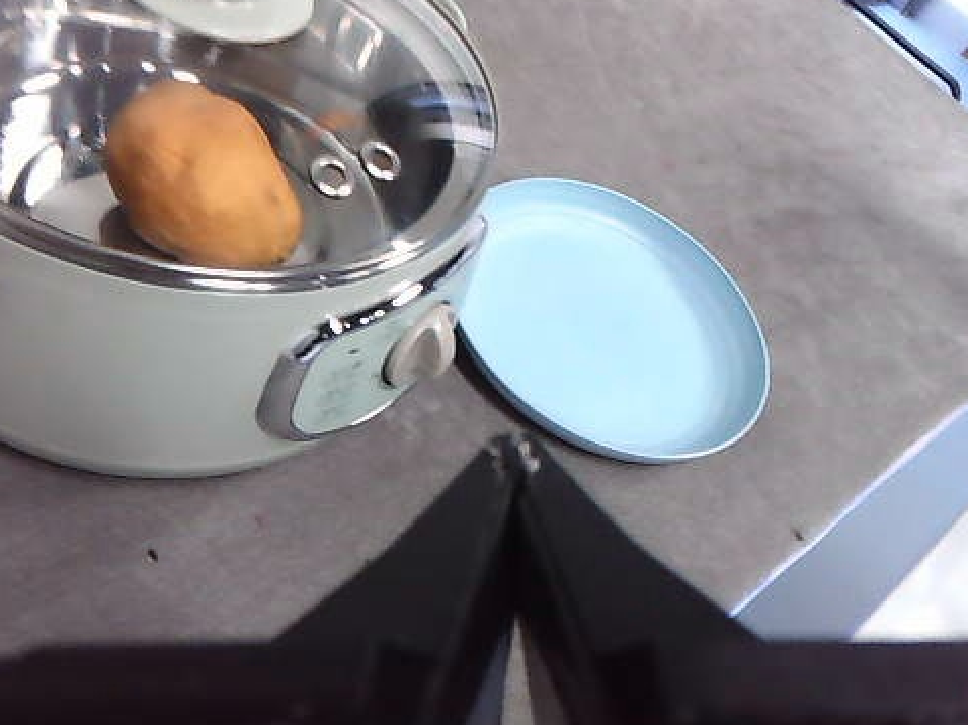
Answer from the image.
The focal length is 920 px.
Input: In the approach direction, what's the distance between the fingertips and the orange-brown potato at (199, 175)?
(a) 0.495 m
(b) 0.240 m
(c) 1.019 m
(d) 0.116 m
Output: b
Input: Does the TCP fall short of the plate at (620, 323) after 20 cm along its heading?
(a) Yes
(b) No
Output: a
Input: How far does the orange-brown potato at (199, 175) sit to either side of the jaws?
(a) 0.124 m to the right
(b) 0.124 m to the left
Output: b
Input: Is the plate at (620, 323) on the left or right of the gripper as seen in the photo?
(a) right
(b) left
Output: a
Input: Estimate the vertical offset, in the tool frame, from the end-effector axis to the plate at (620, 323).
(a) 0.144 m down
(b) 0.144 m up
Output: a
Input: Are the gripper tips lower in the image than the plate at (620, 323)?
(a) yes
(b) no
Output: a
